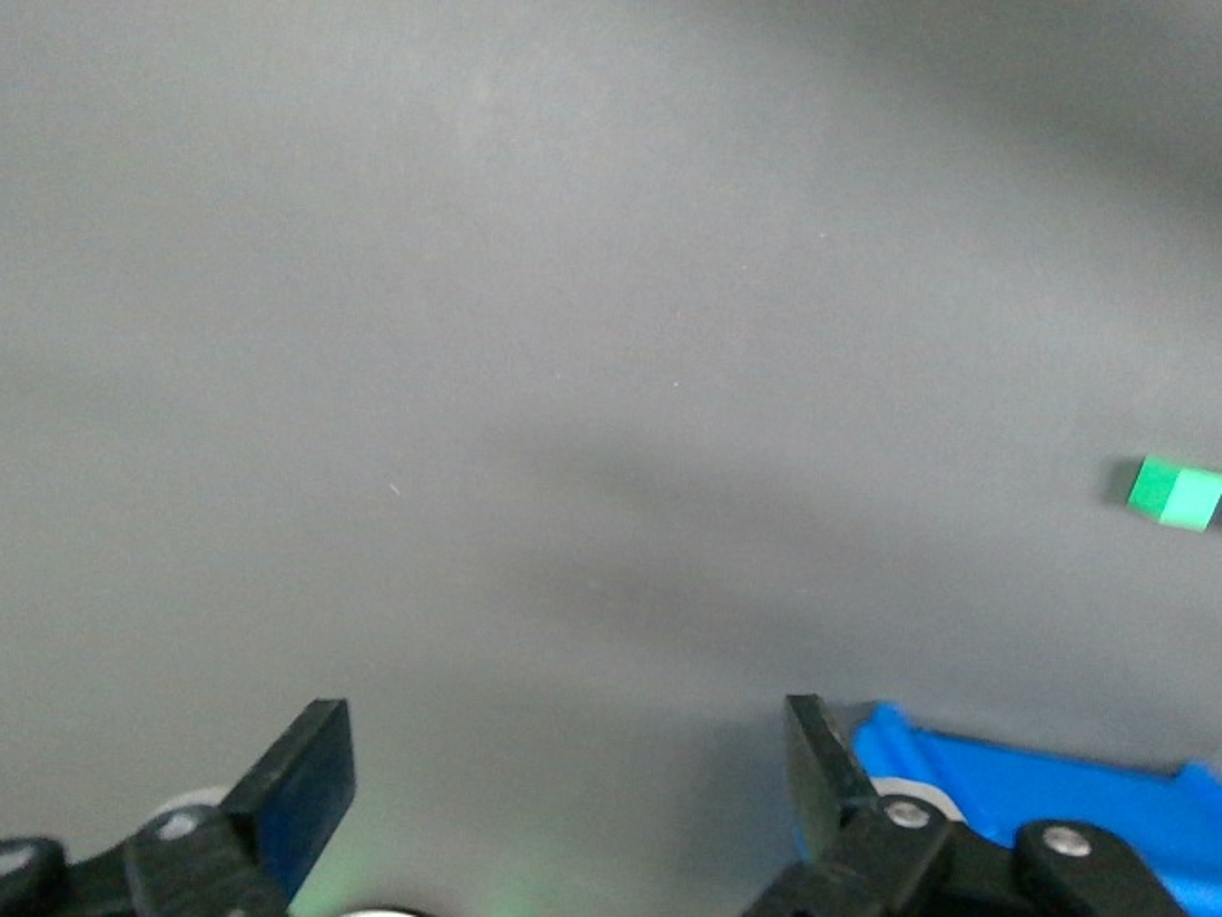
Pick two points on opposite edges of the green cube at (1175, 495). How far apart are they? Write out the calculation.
Physical size ≈ 4.1 cm
Opposite edges: (1168, 524), (1183, 466)
Apparent size = √((1183 - 1168)² + (524 - 466)²) = 60 px
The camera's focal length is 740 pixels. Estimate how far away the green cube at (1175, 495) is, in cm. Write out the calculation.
Distance = focal length × physical size / apparent size = 740 × 4.1 / 60 = 50.6 cm
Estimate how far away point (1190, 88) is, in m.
0.461
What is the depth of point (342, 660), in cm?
56.2
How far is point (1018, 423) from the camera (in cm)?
52.2
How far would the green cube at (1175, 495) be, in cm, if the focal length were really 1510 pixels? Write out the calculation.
Distance = focal length × physical size / apparent size = 1510 × 4.1 / 60 = 103.2 cm
